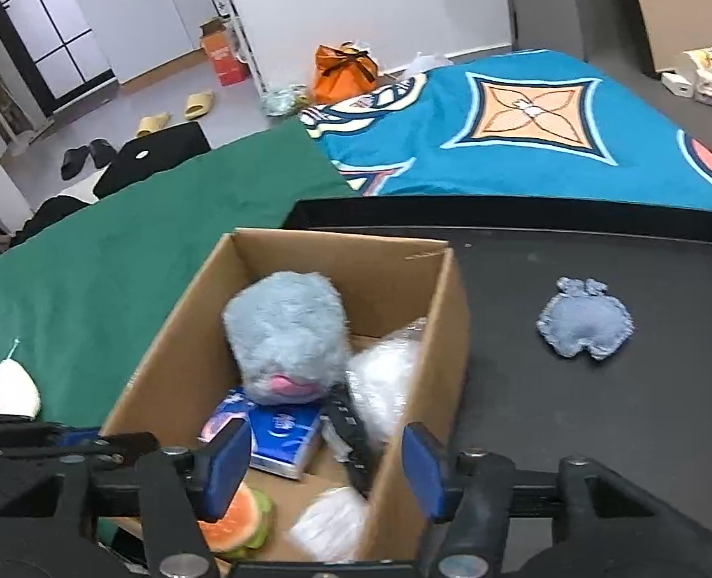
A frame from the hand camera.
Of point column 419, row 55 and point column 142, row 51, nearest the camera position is point column 419, row 55.
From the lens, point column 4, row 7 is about 2.04 m away.
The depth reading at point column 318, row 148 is 0.56 m.
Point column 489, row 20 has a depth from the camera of 1.47 m.
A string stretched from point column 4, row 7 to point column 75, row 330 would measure 3.18 m.
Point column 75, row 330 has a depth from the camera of 0.45 m.
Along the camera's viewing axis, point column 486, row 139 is 0.49 m out.
